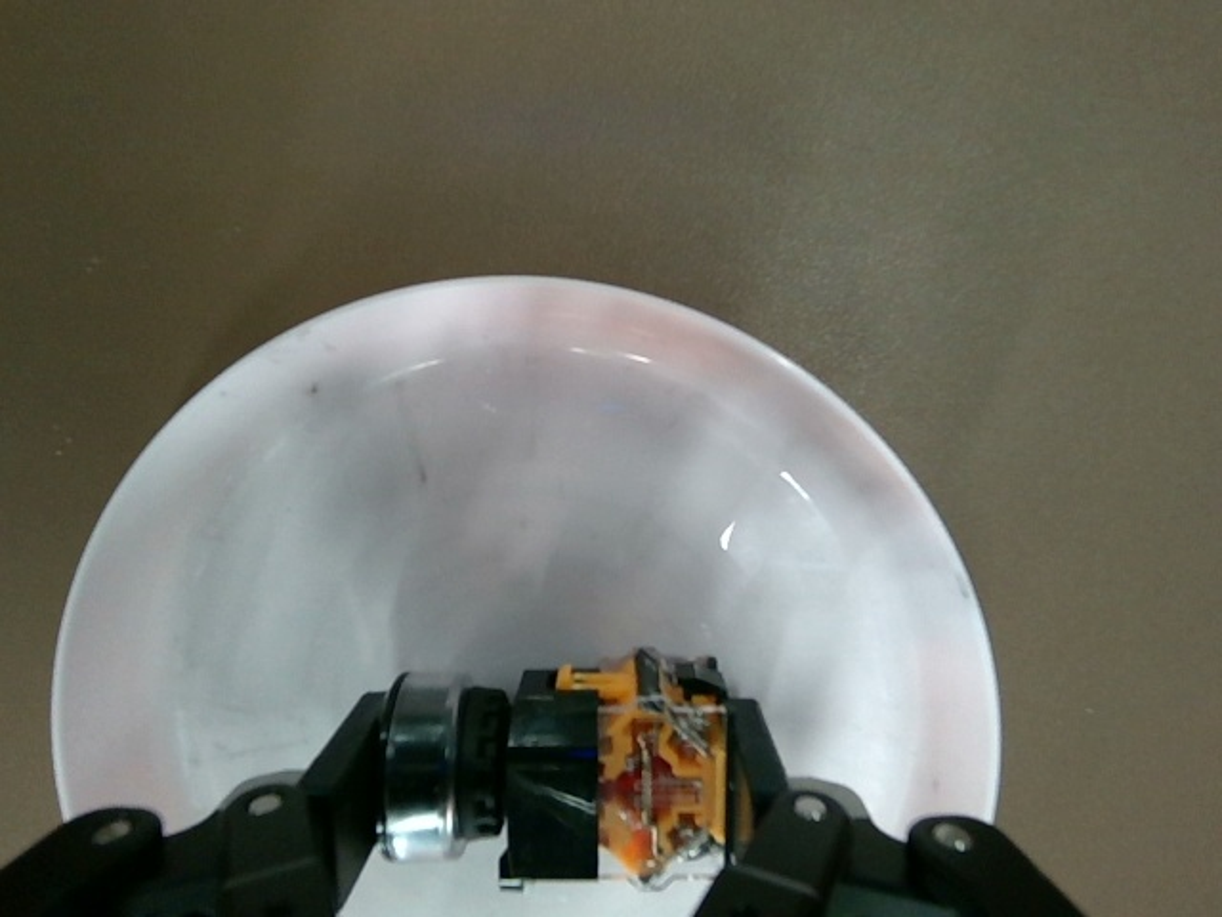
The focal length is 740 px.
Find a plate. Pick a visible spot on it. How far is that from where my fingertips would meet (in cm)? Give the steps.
Where the fingertips would meet: at (567, 730), depth ≈ 16.4 cm
Plate: at (489, 478), depth ≈ 15.6 cm
Ahead = object depth - fingertip depth = 15.6 - 16.4 = -0.8 cm
Right of the fingertips ≈ -1.6 cm
Down from the fingertips ≈ -5.6 cm
Straight-line distance = sqrt(ahead^2 + right^2 + down^2) = sqrt((-0.8)^2 + (-1.6)^2 + (-5.6)^2) = 5.9 cm
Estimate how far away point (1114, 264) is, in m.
0.150
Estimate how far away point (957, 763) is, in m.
0.149
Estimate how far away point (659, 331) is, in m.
0.143
